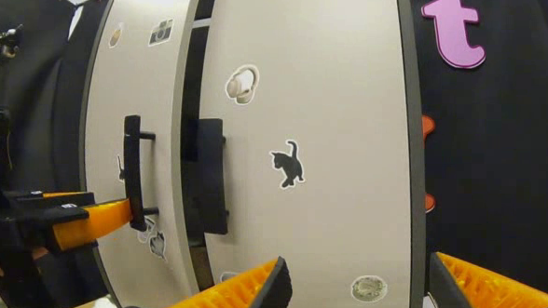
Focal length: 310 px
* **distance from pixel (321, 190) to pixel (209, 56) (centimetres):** 24.4
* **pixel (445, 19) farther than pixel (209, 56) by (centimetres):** 24.9
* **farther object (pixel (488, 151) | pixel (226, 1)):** pixel (488, 151)
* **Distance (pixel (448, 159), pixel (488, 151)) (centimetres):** 11.2
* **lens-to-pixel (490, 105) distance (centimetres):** 60.7
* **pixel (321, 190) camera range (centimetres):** 32.7
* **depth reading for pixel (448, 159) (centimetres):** 66.4
